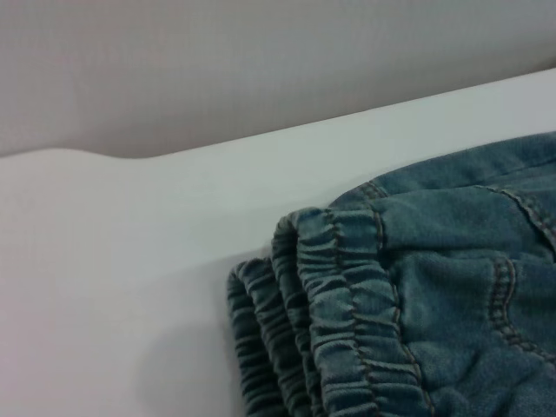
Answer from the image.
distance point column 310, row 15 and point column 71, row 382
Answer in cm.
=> It comes to 23.5 centimeters.
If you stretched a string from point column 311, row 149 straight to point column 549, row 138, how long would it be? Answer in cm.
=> Close to 14.5 centimeters.
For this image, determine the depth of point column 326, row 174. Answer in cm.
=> It's roughly 32.1 centimeters from the lens.
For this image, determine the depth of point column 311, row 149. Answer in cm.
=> That's 33.5 centimeters.
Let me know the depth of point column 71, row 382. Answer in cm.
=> Its depth is about 23.5 centimeters.
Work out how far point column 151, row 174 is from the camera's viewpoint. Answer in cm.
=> I'd estimate 32.0 centimeters.
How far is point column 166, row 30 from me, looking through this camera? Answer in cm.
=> It's 29.1 centimeters away.
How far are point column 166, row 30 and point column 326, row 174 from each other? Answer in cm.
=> They're about 12.2 centimeters apart.
